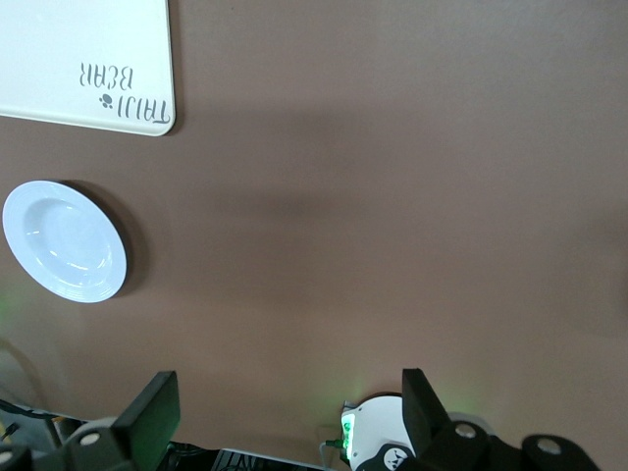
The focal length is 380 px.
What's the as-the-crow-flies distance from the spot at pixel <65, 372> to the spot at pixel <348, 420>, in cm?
61.2 cm
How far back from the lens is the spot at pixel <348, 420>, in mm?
667 mm or so.
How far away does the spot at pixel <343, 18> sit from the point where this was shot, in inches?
Maybe 16.9 in.
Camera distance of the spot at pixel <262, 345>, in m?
The spot at pixel <262, 345> sits about 0.661 m away.
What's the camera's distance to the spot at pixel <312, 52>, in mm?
Close to 451 mm.
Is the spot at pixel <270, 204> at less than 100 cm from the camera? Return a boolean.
True
